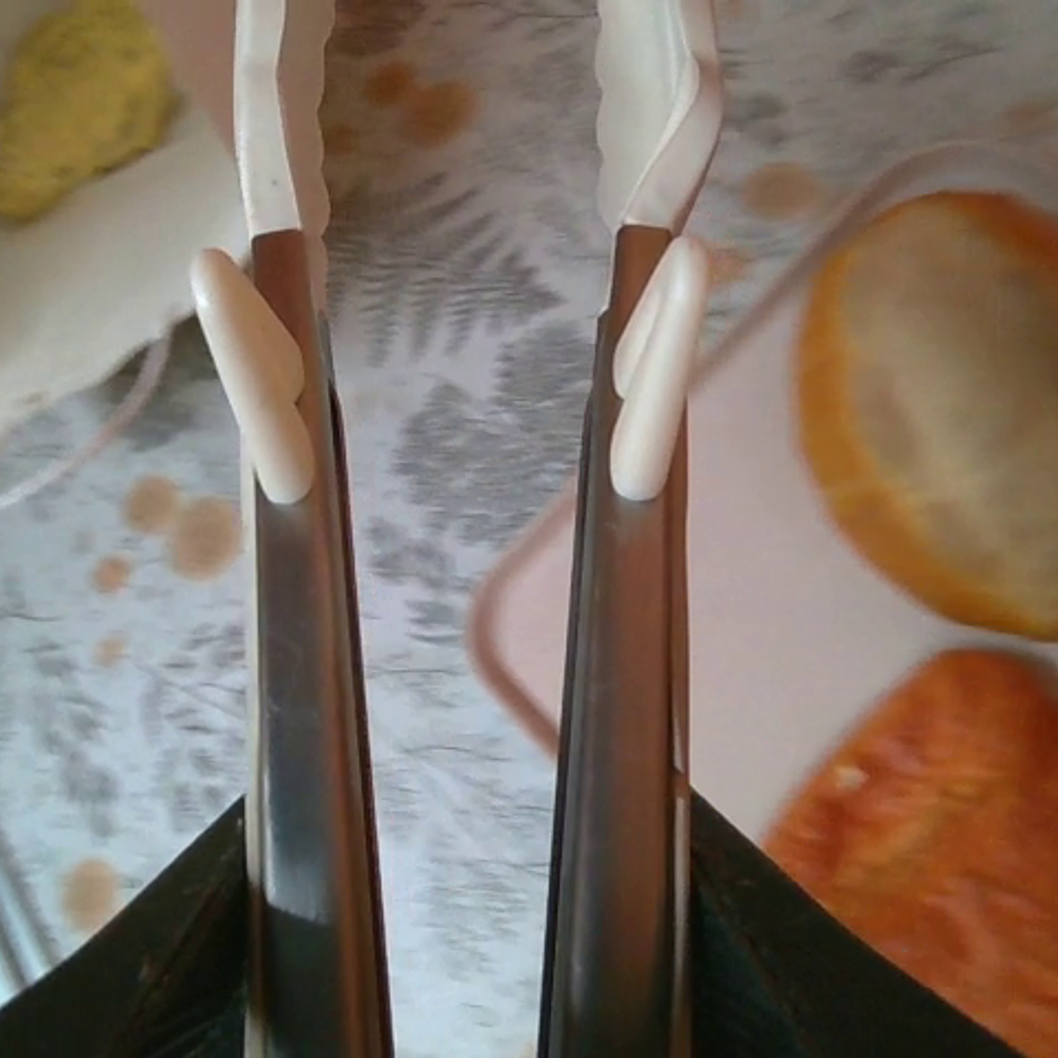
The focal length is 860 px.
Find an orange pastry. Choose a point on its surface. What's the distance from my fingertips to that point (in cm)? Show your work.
Where the fingertips would meet: pixel (464, 824), depth ≈ 9.6 cm
Orange pastry: pixel (975, 408), depth ≈ 23.3 cm
Forward = object depth - fingertip depth = 23.3 - 9.6 = 13.7 cm
Right of the fingertips ≈ 14.3 cm
Down from the fingertips ≈ -6.7 cm
Straight-line distance = √(forward² + right² + down²) = √(13.7² + 14.3² + (-6.7)²) = 20.9 cm
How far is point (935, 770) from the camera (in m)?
0.234
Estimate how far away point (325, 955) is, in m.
0.071
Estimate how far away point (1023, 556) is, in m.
0.233
